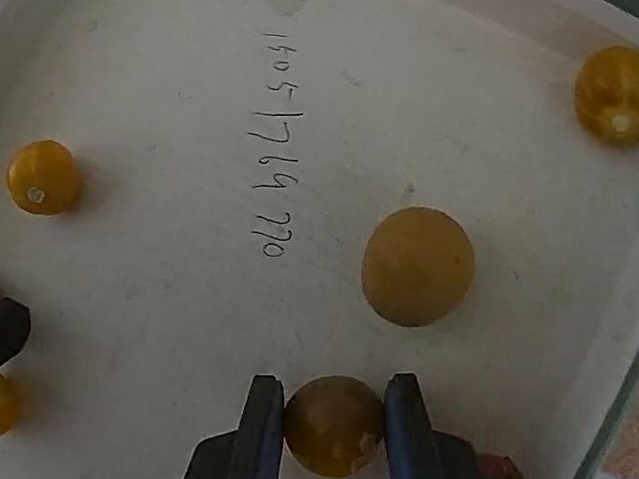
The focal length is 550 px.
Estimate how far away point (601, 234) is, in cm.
12.3
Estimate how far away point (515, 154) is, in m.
0.128
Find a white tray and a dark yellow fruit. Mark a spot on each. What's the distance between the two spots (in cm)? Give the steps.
White tray: pixel (138, 22), depth ~ 15.5 cm
Dark yellow fruit: pixel (416, 276), depth ~ 11.0 cm
Difference across the image ~ 11.0 cm
Depth difference = 15.5 - 11.0 = 4.5 cm
Total distance = sqrt(difference across the image**2 + depth difference**2) = sqrt(11.0**2 + 4.5**2) = 11.9 cm
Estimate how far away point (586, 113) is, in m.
0.117
